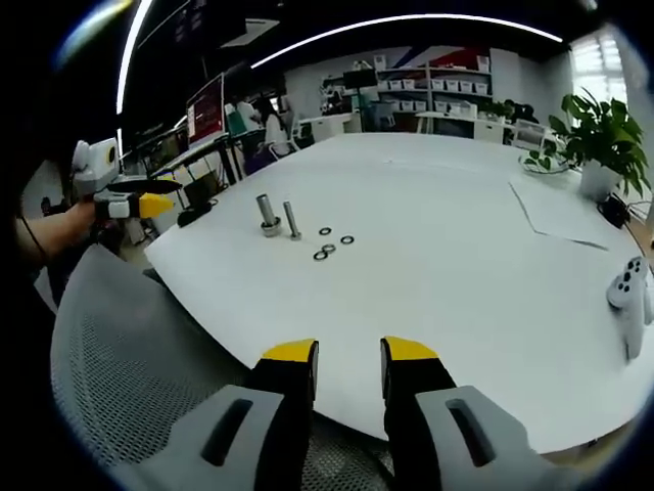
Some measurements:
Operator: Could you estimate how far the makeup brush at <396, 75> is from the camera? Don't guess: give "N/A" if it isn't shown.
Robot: N/A
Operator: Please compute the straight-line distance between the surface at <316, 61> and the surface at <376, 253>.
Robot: 6.261 m
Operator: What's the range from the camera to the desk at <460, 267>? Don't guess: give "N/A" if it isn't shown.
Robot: 0.228 m
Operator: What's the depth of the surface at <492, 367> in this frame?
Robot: 0.126 m
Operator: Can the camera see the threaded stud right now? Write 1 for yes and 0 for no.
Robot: 1
